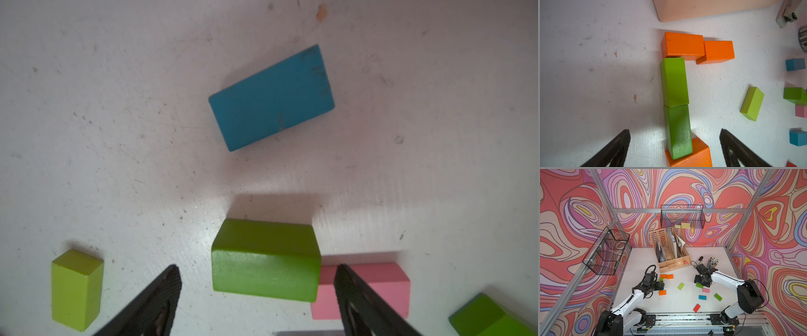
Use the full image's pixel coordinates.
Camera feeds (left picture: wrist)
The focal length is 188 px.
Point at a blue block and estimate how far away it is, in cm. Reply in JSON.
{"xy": [272, 98], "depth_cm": 9.7}
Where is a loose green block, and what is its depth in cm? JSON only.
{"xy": [265, 262], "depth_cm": 10.7}
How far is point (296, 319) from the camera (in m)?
0.151
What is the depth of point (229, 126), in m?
0.103
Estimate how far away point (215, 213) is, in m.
0.133
